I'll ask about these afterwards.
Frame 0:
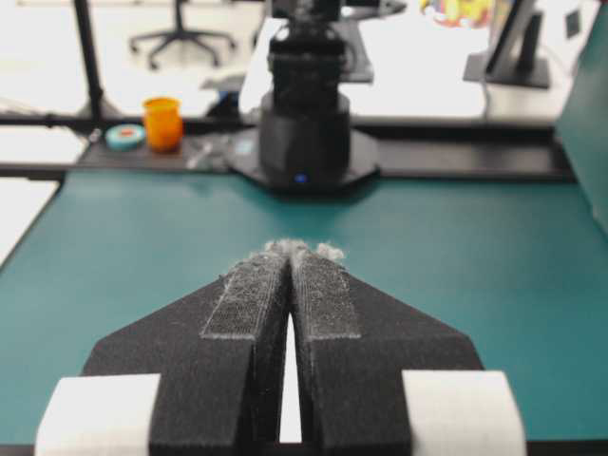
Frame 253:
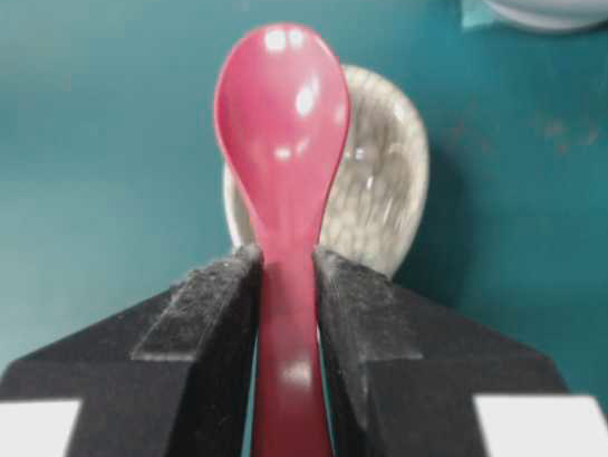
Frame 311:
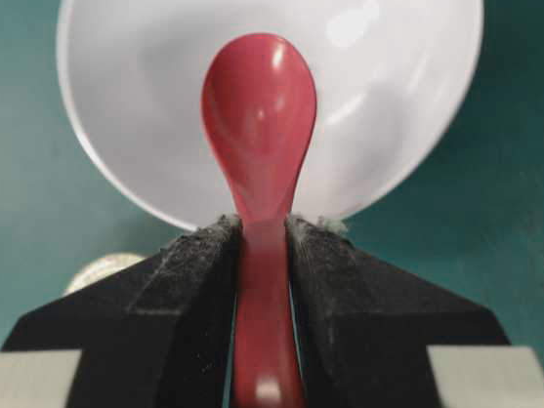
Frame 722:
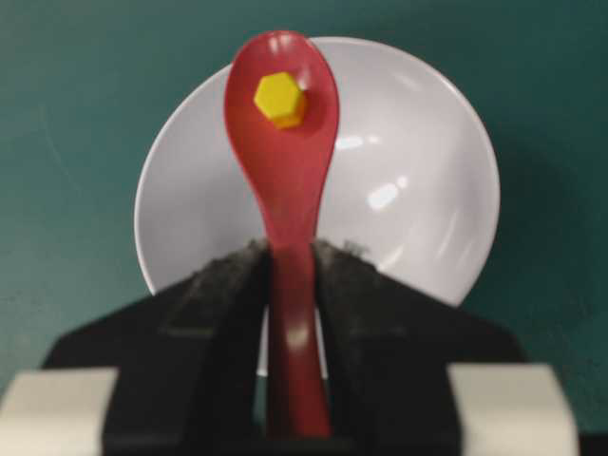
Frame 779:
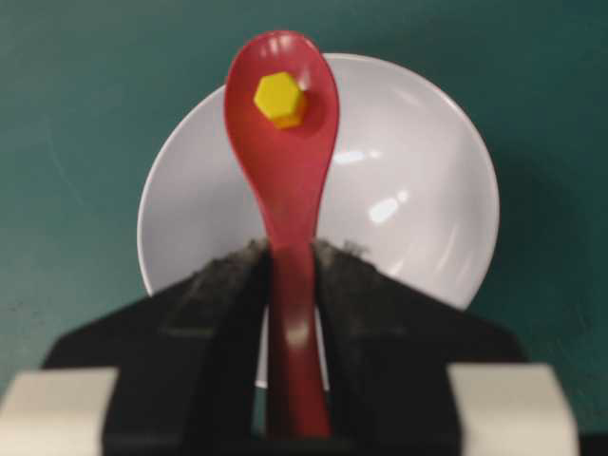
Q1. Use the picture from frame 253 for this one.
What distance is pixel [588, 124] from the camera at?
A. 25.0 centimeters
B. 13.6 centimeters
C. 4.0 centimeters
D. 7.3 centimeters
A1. A. 25.0 centimeters

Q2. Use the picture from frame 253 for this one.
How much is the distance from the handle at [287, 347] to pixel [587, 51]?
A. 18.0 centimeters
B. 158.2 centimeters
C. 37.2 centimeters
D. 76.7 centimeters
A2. A. 18.0 centimeters

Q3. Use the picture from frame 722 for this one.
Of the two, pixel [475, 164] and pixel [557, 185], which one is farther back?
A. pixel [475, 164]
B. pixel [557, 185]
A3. B. pixel [557, 185]

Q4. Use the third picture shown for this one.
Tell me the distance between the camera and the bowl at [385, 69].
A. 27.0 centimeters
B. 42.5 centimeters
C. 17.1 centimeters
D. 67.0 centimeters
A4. A. 27.0 centimeters

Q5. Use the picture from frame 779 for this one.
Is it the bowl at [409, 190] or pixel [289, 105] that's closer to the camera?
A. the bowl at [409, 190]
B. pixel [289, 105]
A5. B. pixel [289, 105]

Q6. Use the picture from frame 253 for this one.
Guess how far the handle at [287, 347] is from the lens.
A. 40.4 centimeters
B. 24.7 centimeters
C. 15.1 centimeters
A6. C. 15.1 centimeters

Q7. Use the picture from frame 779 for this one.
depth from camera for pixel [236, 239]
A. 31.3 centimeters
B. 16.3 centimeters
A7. A. 31.3 centimeters

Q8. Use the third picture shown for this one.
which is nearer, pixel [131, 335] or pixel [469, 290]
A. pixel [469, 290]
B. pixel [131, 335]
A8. B. pixel [131, 335]

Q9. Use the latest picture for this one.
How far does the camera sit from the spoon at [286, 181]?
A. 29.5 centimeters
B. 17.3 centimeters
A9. B. 17.3 centimeters

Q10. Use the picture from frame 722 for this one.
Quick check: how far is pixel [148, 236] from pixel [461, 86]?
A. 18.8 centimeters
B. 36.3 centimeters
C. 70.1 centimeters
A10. A. 18.8 centimeters

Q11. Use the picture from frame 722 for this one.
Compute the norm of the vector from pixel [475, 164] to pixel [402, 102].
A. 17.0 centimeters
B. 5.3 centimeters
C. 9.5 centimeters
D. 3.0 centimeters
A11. B. 5.3 centimeters

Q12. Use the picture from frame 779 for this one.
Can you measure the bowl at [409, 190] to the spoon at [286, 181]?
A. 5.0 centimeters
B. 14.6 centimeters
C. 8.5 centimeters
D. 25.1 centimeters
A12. B. 14.6 centimeters

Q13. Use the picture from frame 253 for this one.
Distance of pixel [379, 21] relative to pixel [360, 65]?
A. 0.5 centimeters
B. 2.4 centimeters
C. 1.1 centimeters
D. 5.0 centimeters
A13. B. 2.4 centimeters

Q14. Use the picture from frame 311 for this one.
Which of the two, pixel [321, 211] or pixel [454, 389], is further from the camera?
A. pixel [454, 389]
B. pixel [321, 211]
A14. B. pixel [321, 211]

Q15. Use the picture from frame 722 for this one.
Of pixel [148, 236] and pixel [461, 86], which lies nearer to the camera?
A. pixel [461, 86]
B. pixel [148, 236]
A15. B. pixel [148, 236]

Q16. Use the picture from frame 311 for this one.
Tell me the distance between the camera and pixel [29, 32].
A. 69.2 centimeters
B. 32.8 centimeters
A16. B. 32.8 centimeters

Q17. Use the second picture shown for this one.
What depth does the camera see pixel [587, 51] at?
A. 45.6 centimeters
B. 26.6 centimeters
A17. B. 26.6 centimeters

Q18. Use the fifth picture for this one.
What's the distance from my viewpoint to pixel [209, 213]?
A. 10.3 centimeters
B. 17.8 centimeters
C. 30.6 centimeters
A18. C. 30.6 centimeters

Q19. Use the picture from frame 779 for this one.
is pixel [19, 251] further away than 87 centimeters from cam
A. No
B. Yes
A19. A. No

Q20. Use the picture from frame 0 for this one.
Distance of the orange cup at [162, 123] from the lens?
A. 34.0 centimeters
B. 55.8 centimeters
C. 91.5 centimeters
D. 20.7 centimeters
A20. C. 91.5 centimeters

